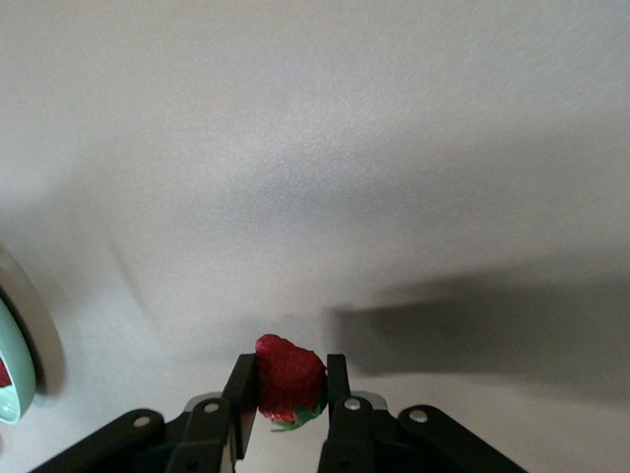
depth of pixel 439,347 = 16 centimeters
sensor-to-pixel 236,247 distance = 20 centimeters
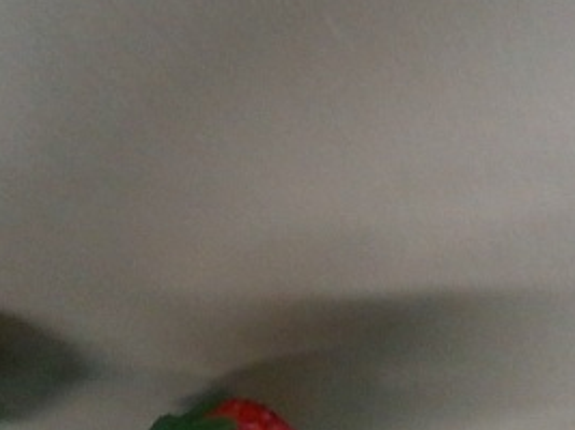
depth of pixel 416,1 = 12 centimeters
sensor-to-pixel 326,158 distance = 13 centimeters
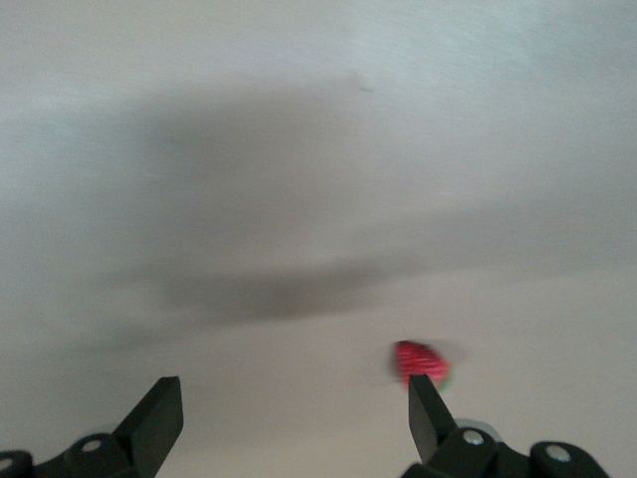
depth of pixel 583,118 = 21 centimeters
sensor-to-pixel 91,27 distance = 19 centimeters
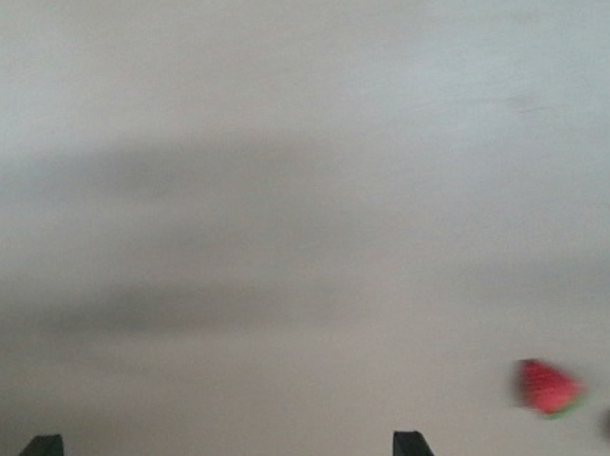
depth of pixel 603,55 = 34 centimeters
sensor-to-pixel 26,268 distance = 37 centimeters
